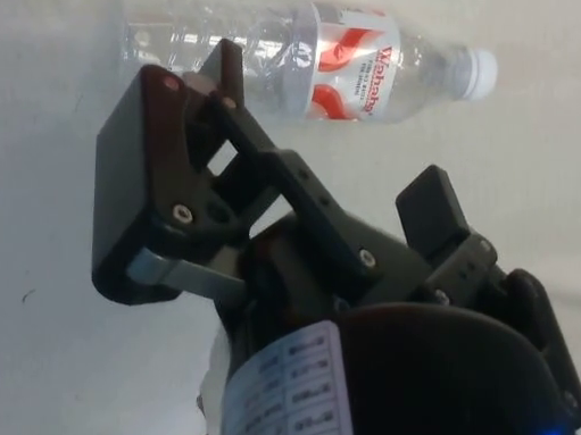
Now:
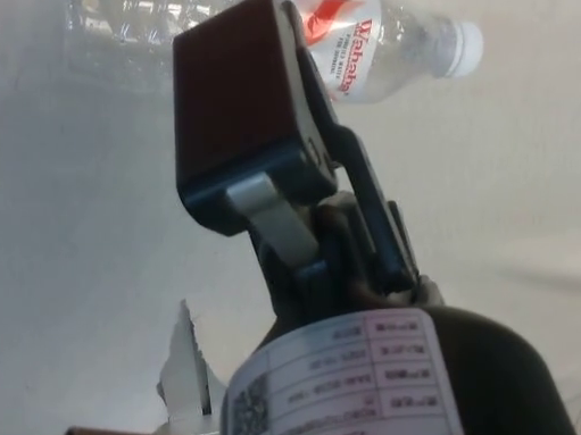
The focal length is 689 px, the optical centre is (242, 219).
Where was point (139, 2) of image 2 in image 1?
[185, 35]
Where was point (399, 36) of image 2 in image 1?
[417, 62]
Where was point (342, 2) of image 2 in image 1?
[365, 32]
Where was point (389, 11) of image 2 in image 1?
[408, 40]
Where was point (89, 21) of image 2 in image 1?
[141, 52]
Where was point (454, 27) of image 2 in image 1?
[469, 54]
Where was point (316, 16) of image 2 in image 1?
[341, 44]
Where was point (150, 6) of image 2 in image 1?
[194, 38]
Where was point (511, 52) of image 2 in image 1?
[526, 78]
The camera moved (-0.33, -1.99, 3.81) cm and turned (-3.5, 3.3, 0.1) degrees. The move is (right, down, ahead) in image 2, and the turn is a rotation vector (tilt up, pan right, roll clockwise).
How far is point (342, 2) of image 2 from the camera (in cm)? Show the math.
Same point in image 1: (365, 32)
Lens distortion: small
Corrected for the turn = (365, 32) rotated by (3.5, -3.3, -0.1) degrees = (326, -12)
Disparity in x = 326 - 342 = -16 px
Pixels from centre = 326 - 242 = 84 px
Depth = (focal length · move right - pixels from centre · move ahead) / disparity = (689 · (-0.33) - 84 · 3.81) / (-16) = (-227.37 - 320.04) / (-16) = -547.41 / (-16) = 34.2 cm
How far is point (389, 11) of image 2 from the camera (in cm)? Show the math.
Same point in image 1: (408, 40)
Lens distortion: small
Corrected for the turn = (408, 40) rotated by (3.5, -3.3, -0.1) degrees = (369, -3)
Disparity in x = 369 - 389 = -20 px
Pixels from centre = 369 - 242 = 127 px
Depth = (focal length · move right - pixels from centre · move ahead) / disparity = (689 · (-0.33) - 127 · 3.81) / (-20) = (-227.37 - 483.87) / (-20) = -711.24 / (-20) = 35.6 cm
